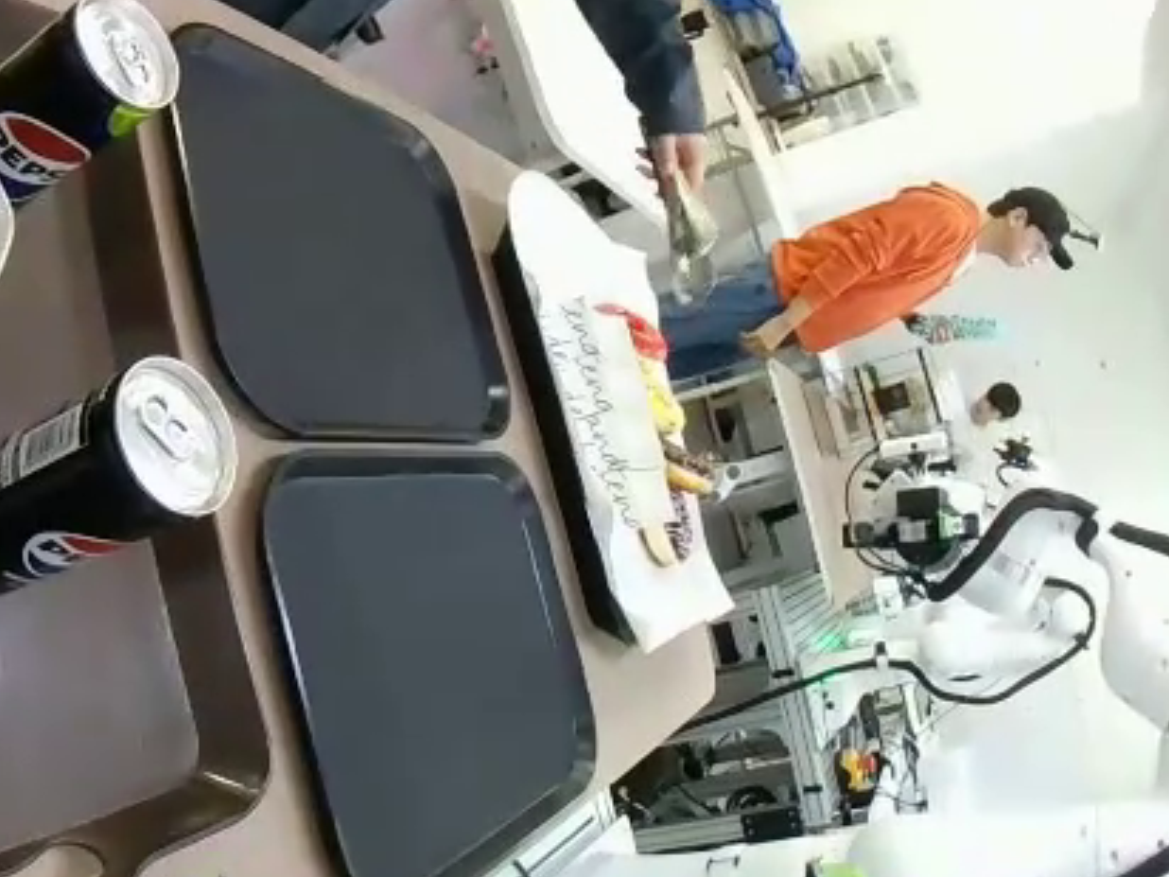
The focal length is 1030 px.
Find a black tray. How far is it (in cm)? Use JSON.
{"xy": [435, 668], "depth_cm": 62.6}
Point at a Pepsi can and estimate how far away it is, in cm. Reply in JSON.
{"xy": [100, 72], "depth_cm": 30.3}
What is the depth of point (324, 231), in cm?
63.3
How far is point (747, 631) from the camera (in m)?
2.608
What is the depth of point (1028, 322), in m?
3.616
